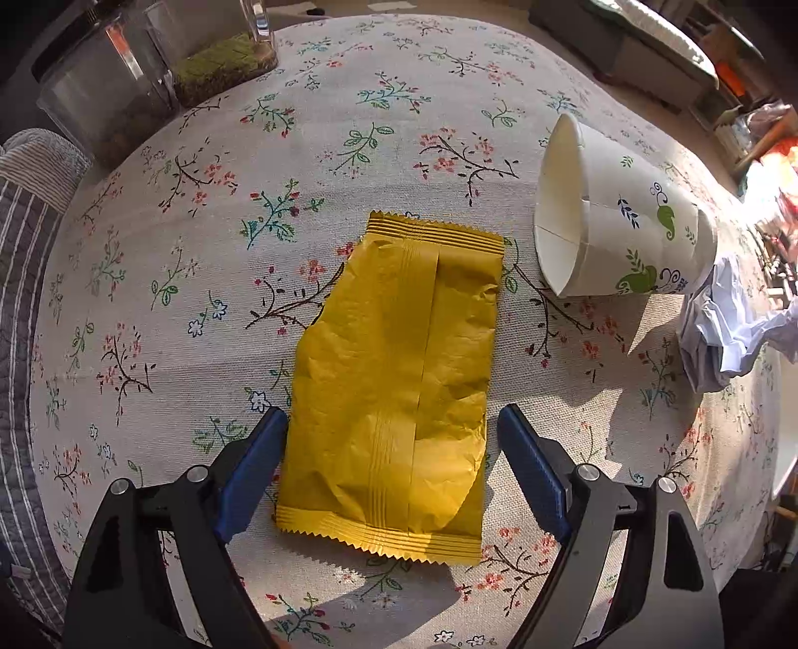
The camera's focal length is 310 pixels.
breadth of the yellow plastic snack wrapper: 7 cm
